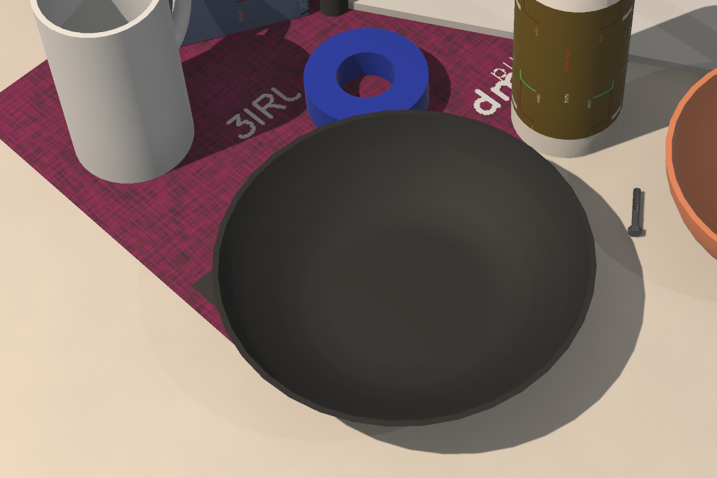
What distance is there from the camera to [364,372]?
823 mm

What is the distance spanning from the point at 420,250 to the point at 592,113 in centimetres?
11.3

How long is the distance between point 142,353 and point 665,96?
0.313 m

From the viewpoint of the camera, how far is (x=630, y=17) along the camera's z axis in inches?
32.84

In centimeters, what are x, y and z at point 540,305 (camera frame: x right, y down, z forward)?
(8.8, 3.2, 82.9)

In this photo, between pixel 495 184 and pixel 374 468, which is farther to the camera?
pixel 495 184

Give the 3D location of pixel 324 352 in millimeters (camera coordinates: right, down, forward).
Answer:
(-17, 55, 831)

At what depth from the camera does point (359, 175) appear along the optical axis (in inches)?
34.51

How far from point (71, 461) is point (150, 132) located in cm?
17.6

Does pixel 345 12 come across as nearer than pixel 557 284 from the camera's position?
No

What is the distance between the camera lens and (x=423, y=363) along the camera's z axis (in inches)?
32.48

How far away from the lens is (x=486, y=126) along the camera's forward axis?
33.95 inches

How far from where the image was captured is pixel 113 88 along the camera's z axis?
0.840 m

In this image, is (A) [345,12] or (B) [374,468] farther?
(A) [345,12]

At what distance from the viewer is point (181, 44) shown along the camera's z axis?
923 millimetres

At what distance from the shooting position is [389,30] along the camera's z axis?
931 millimetres

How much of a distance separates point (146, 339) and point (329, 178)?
0.125 meters
